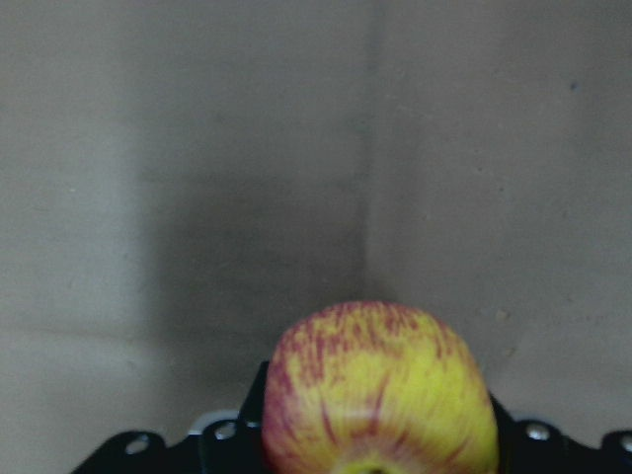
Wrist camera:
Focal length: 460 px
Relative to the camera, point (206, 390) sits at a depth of 183 mm.
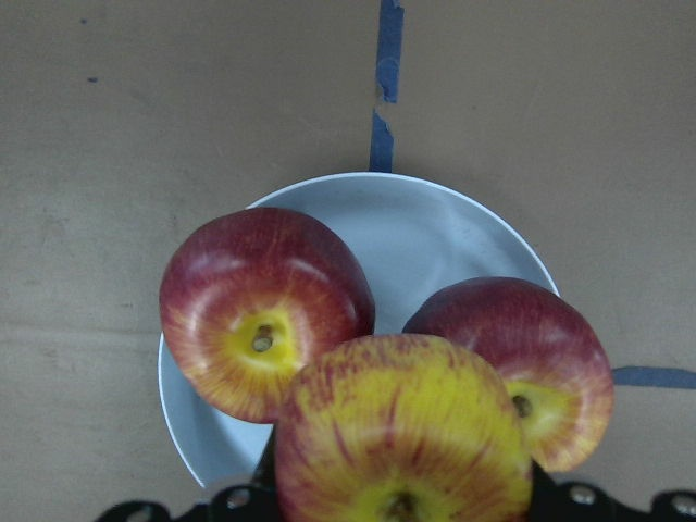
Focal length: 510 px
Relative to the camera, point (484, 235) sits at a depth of 214 mm.
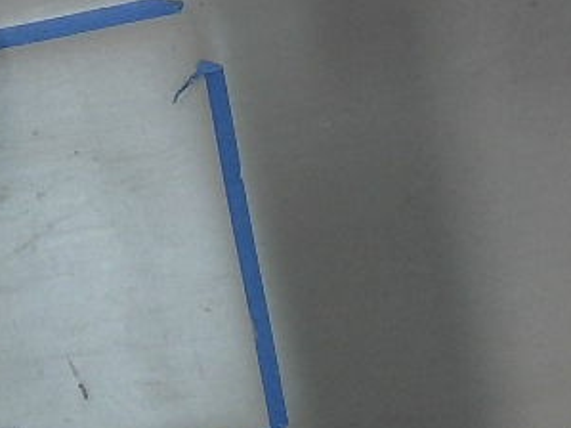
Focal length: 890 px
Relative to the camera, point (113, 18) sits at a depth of 428 mm.
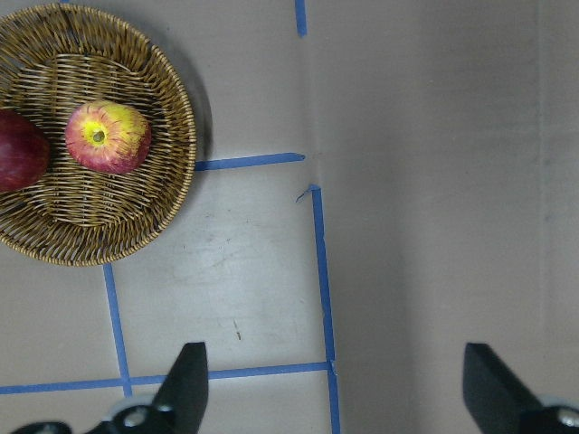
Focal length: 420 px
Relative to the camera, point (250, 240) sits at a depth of 457 mm.
